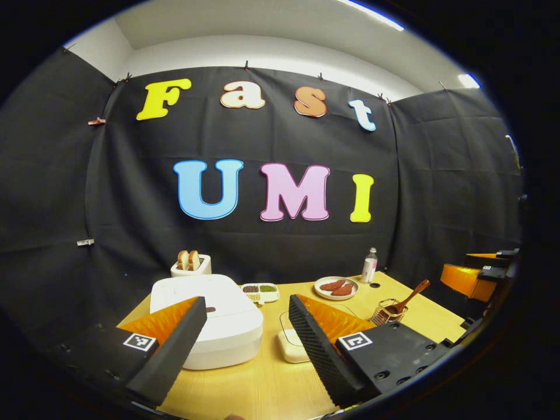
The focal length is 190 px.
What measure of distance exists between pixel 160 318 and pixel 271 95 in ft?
3.653

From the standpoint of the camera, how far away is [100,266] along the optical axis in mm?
563

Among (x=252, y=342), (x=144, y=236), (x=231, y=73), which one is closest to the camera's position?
(x=252, y=342)

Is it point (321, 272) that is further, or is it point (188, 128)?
point (321, 272)

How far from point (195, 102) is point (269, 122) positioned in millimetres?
419

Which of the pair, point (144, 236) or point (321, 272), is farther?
point (321, 272)

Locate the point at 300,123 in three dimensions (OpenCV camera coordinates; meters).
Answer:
(0.125, -0.514, 0.886)

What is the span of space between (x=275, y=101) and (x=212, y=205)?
0.719 m

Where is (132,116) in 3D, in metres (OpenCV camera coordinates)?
(-0.759, -0.599, 0.651)

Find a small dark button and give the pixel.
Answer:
(210, 309)

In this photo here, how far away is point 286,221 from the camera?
878mm

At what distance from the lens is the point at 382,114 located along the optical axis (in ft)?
3.190

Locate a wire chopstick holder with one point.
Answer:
(385, 314)

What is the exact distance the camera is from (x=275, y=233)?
0.867 meters

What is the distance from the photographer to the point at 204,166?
795mm

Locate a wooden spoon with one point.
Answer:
(409, 296)

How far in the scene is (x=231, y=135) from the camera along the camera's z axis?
0.819m

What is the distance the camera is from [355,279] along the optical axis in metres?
0.835

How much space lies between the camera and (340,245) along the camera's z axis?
92.0 centimetres

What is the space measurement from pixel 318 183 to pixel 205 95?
2.641 ft
